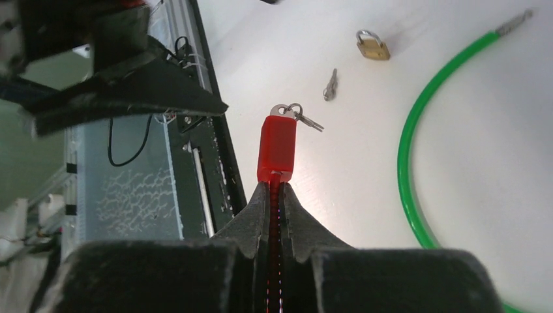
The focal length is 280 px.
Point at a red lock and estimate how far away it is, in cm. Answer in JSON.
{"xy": [277, 145], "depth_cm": 14.6}
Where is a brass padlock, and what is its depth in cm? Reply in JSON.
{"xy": [373, 48], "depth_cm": 35.2}
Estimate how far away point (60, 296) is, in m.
0.031
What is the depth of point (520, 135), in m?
0.277
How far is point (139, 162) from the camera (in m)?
0.617
